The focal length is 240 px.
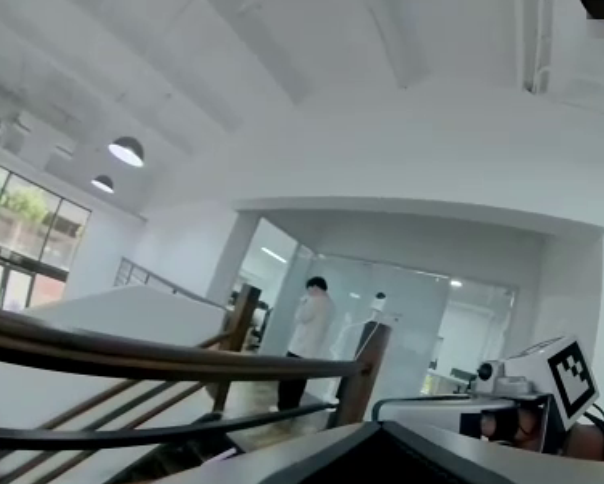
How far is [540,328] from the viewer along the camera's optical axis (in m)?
1.57

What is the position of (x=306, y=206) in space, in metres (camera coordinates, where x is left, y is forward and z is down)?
(-0.034, 2.465, -0.346)

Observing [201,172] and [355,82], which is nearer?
[355,82]

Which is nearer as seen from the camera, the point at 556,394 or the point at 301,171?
the point at 556,394

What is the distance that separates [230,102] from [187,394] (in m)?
3.88

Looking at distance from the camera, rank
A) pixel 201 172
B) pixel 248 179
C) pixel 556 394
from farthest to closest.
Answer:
pixel 201 172 > pixel 248 179 > pixel 556 394

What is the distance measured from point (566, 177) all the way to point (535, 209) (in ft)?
1.17

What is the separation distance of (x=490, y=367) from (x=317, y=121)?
303.7 centimetres

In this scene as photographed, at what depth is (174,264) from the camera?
4.16 meters

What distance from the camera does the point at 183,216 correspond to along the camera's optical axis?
4652 millimetres

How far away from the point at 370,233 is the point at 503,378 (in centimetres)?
404.1

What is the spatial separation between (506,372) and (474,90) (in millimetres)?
2510

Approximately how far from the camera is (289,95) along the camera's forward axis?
316.2cm

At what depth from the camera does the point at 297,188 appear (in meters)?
2.39

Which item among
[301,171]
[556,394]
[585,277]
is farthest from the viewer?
[301,171]

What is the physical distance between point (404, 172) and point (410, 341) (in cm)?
238.2

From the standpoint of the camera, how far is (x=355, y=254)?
4.07 m

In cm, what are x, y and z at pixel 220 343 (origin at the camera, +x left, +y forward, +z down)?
(81.8, 225.6, 92.8)

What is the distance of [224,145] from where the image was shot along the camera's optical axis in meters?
4.28

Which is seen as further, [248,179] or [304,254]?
[304,254]

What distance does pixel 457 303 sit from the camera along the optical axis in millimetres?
2960

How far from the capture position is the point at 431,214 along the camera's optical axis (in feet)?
5.25

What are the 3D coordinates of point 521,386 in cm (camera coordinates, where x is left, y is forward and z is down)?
(-16.2, 11.1, 10.5)
